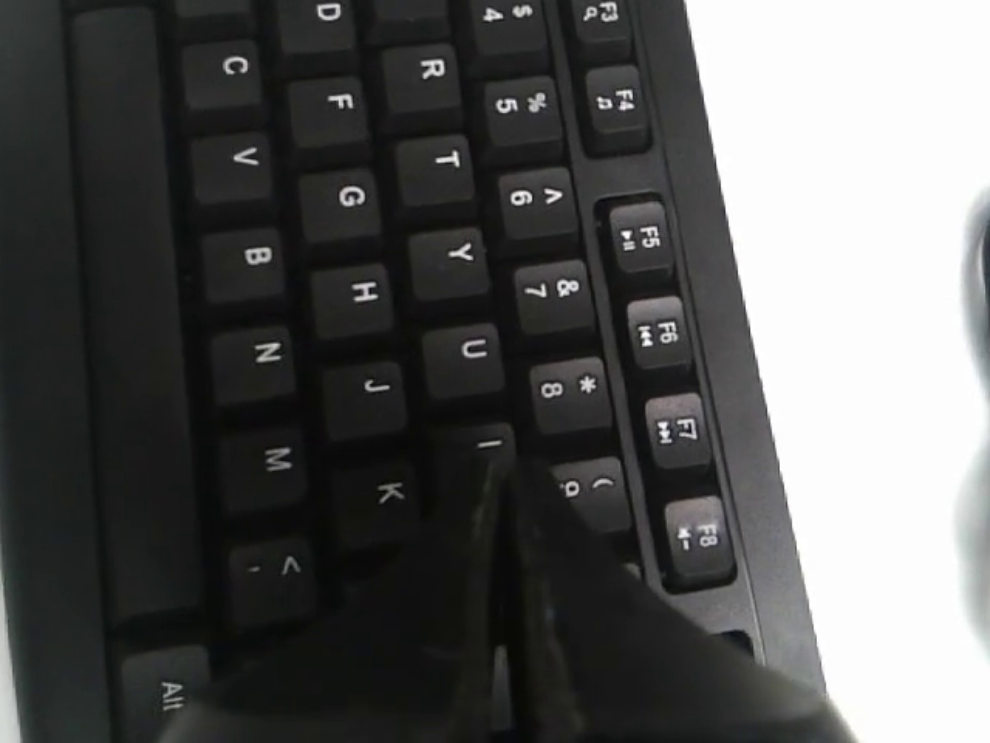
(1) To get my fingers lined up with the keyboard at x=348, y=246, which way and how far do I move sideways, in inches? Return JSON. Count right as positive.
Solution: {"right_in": -1.1}
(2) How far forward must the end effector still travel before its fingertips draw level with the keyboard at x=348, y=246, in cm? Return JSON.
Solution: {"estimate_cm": 4.1}
